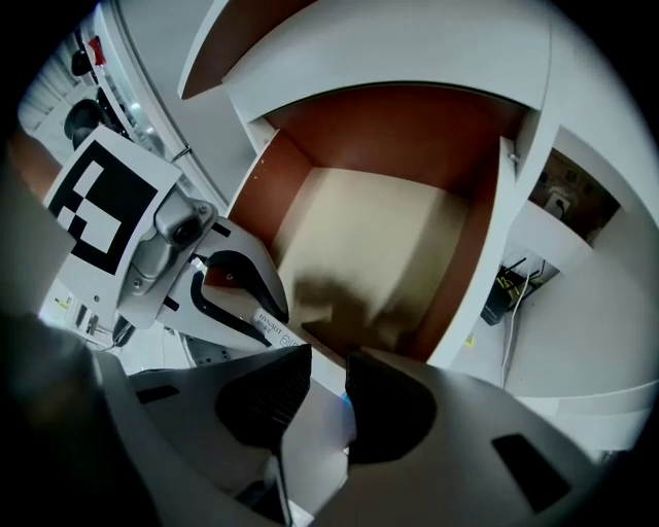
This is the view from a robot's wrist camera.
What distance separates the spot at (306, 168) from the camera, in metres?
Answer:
Approx. 0.252 metres
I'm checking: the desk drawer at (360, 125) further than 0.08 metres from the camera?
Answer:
Yes
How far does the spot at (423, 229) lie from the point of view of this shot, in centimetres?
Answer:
Approx. 15.5 centimetres
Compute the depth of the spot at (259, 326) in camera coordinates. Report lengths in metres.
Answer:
Approx. 0.131 metres
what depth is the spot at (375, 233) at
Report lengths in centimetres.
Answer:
Approx. 18.3 centimetres
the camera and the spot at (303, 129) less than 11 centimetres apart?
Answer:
No
